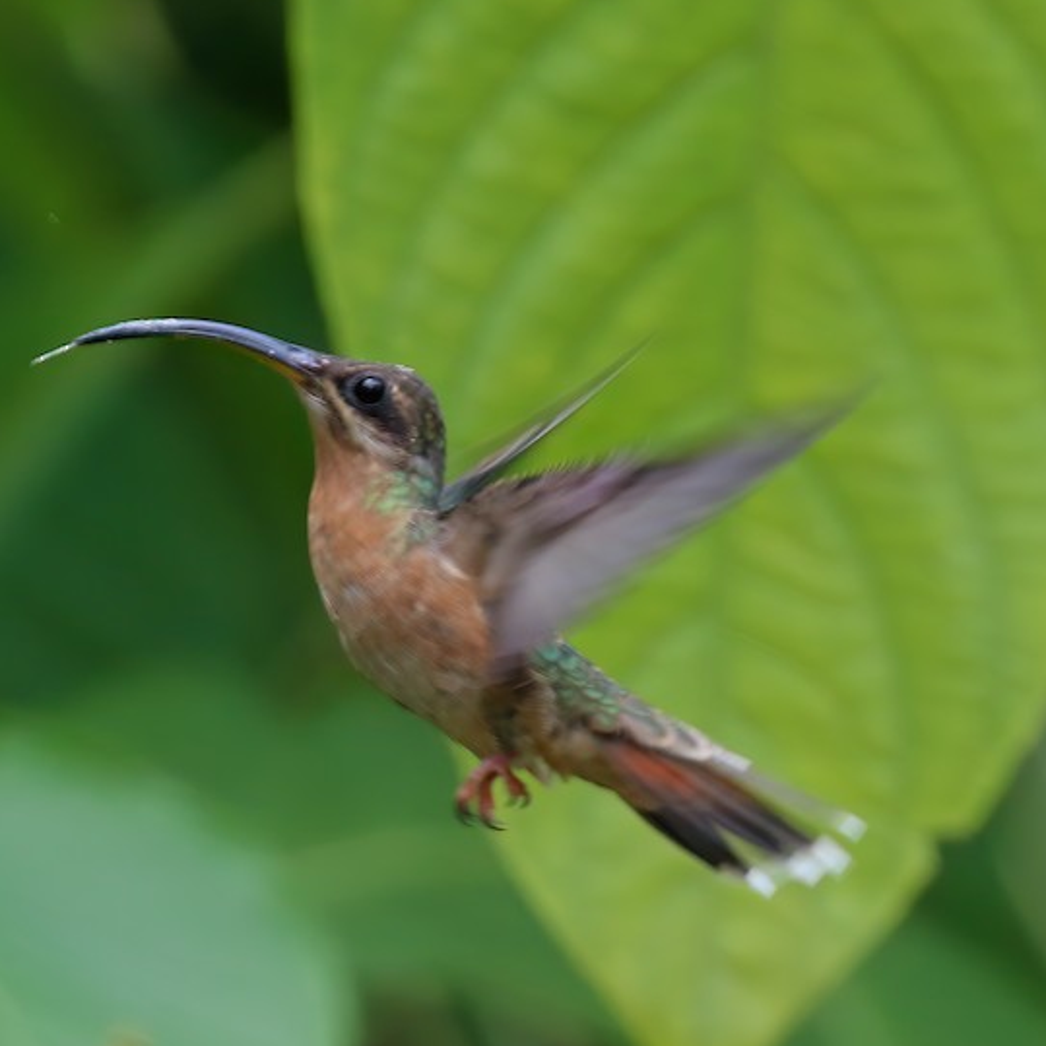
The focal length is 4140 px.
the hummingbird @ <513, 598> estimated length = 9 centimetres
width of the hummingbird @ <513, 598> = 5 centimetres
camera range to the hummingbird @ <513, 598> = 42 centimetres
